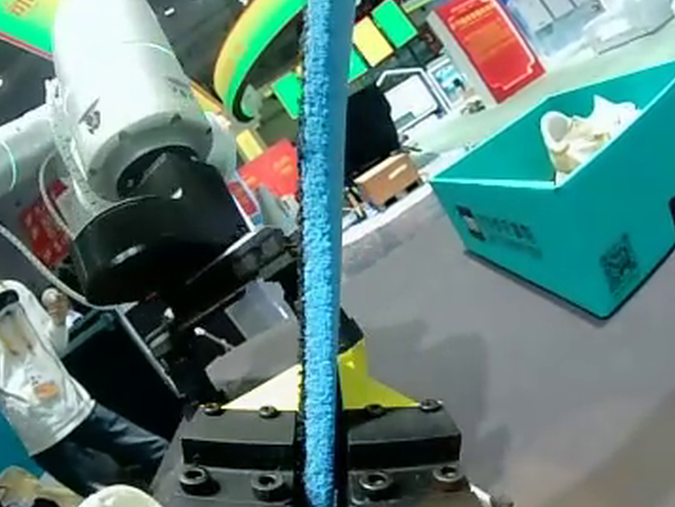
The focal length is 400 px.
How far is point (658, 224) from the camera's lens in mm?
293

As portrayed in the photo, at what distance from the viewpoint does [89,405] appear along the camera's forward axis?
1.277m

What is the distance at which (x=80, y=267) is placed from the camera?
0.165 m

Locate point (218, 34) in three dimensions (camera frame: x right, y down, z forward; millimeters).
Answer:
(-2415, -4429, 7045)

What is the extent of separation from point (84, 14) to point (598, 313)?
0.509 m

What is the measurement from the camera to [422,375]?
1.417 ft

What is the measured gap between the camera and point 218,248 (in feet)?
0.691

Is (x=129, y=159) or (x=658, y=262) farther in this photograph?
(x=658, y=262)

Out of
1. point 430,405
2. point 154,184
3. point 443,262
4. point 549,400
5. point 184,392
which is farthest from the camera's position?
point 443,262

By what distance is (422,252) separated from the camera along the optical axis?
80.3 cm

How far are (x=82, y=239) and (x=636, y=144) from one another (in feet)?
1.365

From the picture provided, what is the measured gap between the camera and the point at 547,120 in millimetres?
541

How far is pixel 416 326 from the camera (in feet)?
1.779

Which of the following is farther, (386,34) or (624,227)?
(386,34)

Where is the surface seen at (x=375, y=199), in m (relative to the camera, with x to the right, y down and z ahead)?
(0.548, -0.779, 5.754)

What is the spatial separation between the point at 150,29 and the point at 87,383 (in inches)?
93.62

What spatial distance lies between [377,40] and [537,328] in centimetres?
790.2

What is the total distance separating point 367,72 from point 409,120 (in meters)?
1.230

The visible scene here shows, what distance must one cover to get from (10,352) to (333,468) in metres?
1.624

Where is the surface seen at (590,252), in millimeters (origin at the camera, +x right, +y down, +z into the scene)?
(216, 3, 294)

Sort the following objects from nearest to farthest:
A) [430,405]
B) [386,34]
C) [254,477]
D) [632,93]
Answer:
[254,477] < [430,405] < [632,93] < [386,34]

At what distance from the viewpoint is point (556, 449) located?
23.3 centimetres

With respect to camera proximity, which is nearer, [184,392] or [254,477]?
[254,477]
